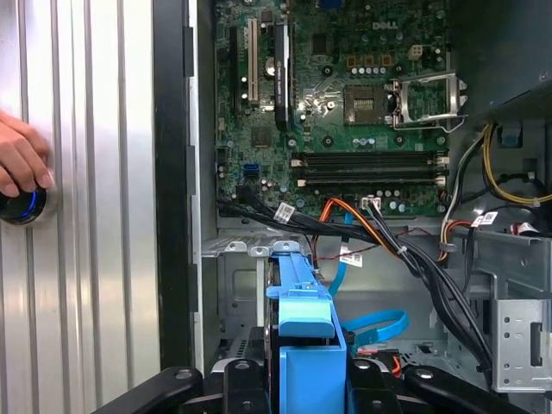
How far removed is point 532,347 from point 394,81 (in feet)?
0.87

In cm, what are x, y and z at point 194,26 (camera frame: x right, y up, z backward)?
(-5.1, 11.9, -21.9)

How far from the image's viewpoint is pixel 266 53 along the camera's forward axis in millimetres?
360

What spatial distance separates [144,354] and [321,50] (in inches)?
15.70

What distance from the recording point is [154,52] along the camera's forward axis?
0.701 ft

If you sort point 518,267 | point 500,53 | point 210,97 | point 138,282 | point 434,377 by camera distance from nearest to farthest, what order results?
point 434,377 < point 518,267 < point 500,53 < point 210,97 < point 138,282

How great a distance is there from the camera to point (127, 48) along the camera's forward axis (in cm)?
39.6

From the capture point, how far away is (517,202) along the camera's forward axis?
1.044 feet

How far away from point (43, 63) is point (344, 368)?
474mm

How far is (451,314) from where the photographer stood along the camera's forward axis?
0.859 feet

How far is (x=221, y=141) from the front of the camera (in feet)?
1.21

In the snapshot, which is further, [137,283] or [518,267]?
[137,283]

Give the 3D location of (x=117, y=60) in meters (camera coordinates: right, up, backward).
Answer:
(-0.183, 0.176, -0.396)

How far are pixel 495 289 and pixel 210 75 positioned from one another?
0.33 meters

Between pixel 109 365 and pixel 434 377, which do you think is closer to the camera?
pixel 434 377

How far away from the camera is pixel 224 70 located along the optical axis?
369 mm

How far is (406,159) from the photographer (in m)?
0.35
